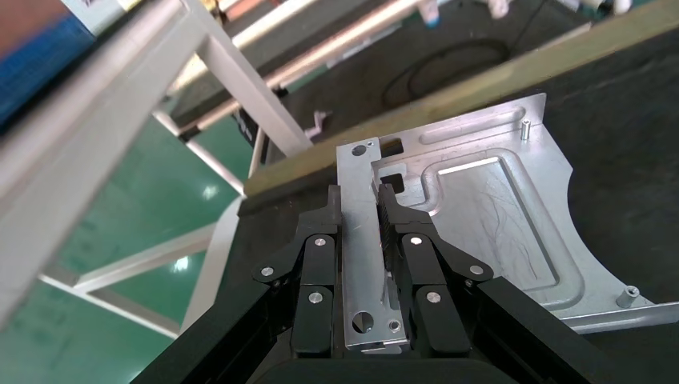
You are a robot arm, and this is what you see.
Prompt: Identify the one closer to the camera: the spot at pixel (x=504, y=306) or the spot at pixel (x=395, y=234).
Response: the spot at pixel (x=504, y=306)

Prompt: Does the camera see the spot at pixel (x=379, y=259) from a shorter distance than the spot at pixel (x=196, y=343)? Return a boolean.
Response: false

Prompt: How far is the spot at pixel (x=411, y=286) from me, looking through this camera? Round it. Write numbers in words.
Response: ten centimetres

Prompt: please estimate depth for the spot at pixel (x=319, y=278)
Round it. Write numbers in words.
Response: ten centimetres

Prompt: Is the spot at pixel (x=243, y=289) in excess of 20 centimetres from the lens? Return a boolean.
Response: false

